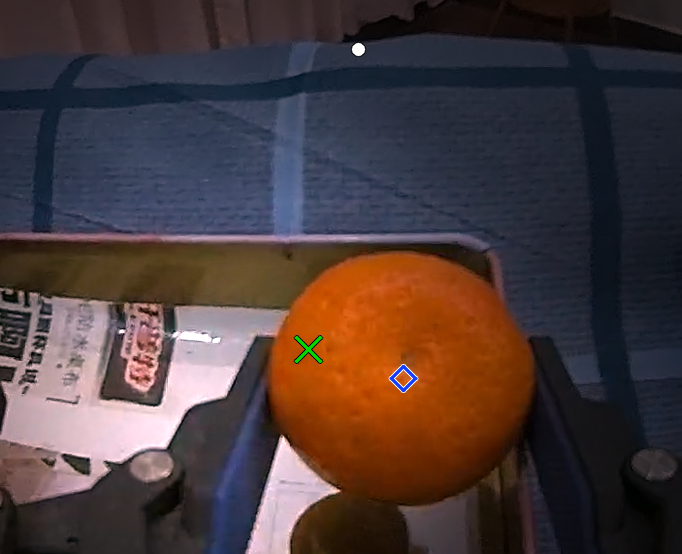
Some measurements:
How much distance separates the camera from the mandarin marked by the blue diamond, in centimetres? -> 9.3cm.
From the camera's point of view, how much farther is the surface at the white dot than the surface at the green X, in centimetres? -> 11.4cm.
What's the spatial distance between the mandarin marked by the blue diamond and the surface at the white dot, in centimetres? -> 15.7cm.
